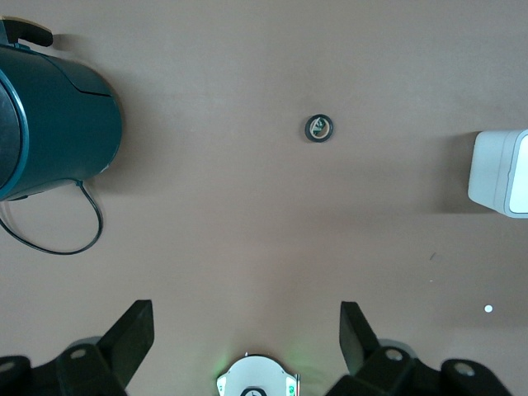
how should the end effector move to reach the big dark teal cylinder at (50, 116), relative to itself
(Unit: inches)
11.2 in to the left, 6.1 in up and 11.1 in forward, relative to the hand.
